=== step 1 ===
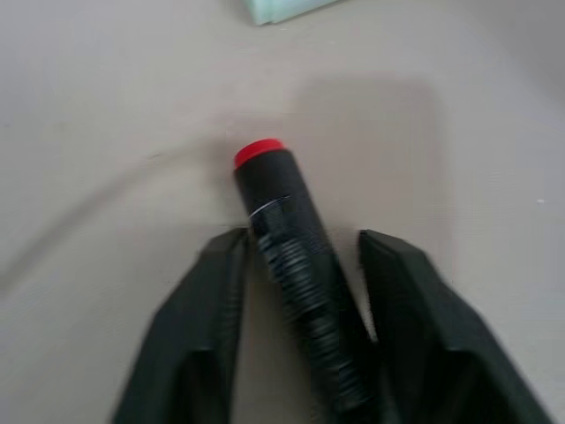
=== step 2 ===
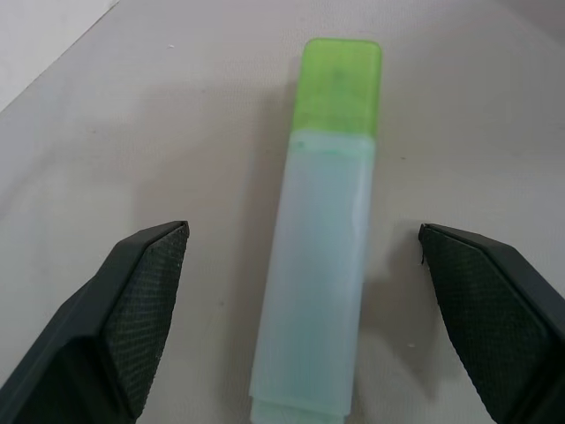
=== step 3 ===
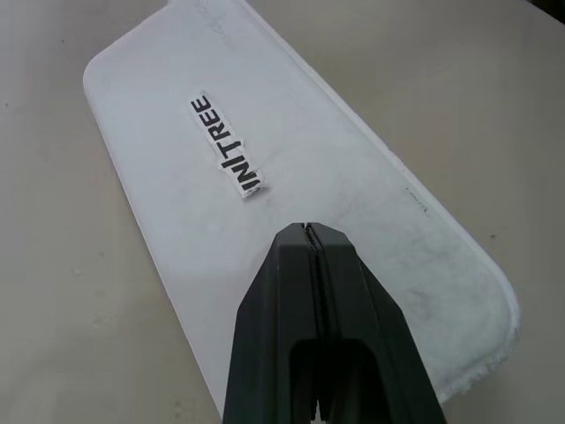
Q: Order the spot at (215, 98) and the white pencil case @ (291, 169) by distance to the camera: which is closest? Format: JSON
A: {"value": "white pencil case @ (291, 169)"}
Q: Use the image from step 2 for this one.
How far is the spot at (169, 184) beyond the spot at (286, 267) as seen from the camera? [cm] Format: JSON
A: {"value_cm": 2.9}
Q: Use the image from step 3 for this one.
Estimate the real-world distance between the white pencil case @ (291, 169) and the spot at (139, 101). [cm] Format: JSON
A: {"value_cm": 7.8}
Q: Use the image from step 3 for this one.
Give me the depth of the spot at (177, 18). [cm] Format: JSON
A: {"value_cm": 15.4}
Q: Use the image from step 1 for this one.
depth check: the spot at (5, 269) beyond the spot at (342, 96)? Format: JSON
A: {"value": false}
